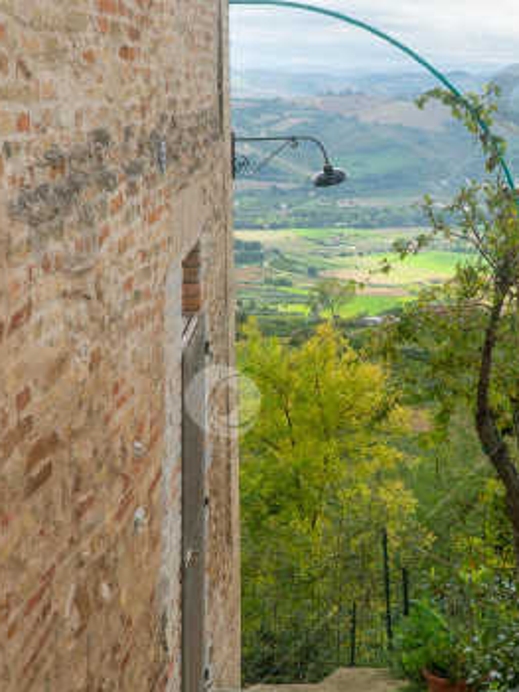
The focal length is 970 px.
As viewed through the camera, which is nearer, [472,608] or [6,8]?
[6,8]

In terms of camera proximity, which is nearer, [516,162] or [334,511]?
[516,162]

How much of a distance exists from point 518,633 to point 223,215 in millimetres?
5011

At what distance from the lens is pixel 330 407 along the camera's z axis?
17.7 meters

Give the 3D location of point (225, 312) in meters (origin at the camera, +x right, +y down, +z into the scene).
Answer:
(-0.29, -0.31, 8.77)

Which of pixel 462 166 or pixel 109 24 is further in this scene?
pixel 462 166

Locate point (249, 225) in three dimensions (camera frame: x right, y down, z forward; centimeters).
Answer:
(-23, -298, 2396)

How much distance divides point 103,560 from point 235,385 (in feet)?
17.7

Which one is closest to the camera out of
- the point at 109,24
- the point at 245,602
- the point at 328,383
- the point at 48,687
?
the point at 48,687

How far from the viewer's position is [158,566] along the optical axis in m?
5.11

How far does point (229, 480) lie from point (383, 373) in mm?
8345

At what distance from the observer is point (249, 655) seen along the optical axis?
509 inches

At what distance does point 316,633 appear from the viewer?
12889 millimetres

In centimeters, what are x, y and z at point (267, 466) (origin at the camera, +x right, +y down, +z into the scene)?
(16, 214, 1768)

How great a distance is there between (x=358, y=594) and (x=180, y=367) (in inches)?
348

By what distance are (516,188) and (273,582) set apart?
8886 mm

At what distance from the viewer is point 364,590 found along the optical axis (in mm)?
13887

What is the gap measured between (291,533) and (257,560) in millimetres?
703

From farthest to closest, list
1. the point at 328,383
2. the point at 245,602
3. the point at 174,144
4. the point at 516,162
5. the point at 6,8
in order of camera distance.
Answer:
the point at 328,383, the point at 245,602, the point at 516,162, the point at 174,144, the point at 6,8

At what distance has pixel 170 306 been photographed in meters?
5.31

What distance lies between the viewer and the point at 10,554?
9.09ft

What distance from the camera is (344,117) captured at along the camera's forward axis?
1556 cm

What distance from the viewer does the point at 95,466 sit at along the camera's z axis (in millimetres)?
3687
